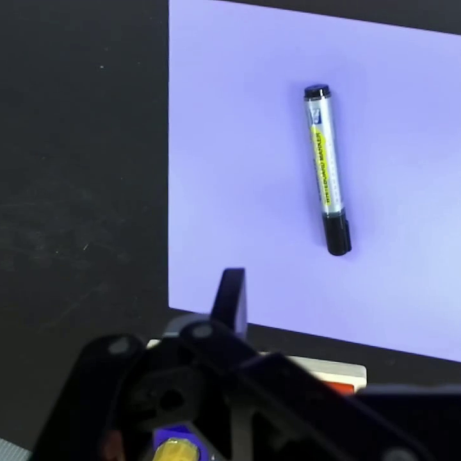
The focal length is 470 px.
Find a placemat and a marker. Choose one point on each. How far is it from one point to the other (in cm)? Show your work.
Placemat: at (451, 160), depth ≈ 33.4 cm
Marker: at (327, 168), depth ≈ 33.2 cm
Offset in the image plane ≈ 8.9 cm
Depth offset = 33.4 - 33.2 = 0.2 cm
Straight-line distance = √(offset in the image plane² + depth offset²) = √(8.9² + 0.2²) = 8.9 cm
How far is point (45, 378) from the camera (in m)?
0.508
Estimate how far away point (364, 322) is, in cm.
41.1
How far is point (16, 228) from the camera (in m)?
0.417
